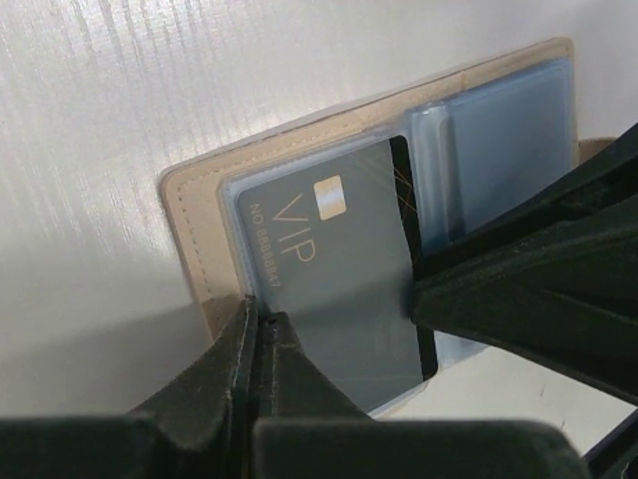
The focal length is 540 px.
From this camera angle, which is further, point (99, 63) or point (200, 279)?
point (200, 279)

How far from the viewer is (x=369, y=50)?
156mm

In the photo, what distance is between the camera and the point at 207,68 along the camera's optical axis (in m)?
0.13

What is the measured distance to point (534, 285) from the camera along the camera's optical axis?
15.1 cm

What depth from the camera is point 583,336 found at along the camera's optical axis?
6.11 inches

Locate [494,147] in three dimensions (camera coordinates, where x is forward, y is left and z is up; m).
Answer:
(0.182, -0.058, 0.030)

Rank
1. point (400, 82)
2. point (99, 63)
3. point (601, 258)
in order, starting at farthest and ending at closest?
point (400, 82) → point (601, 258) → point (99, 63)

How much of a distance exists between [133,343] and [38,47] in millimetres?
72

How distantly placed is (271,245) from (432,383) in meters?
0.10

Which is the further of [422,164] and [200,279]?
[422,164]

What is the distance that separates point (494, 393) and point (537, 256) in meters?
0.11

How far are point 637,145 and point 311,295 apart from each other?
0.317 ft

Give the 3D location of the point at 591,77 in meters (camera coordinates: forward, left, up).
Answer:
(0.217, -0.106, 0.063)

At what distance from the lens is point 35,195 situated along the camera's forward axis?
11.5cm

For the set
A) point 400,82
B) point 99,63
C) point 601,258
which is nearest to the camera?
point 99,63

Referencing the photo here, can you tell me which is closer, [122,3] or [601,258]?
[122,3]

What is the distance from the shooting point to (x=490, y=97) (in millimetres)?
180

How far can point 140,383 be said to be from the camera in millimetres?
140

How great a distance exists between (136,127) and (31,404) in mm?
71

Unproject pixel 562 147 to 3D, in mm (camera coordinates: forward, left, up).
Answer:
(204, -89, 34)

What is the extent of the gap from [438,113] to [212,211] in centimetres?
7.6

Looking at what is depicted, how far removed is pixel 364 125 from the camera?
0.16 m

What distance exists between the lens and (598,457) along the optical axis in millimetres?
321
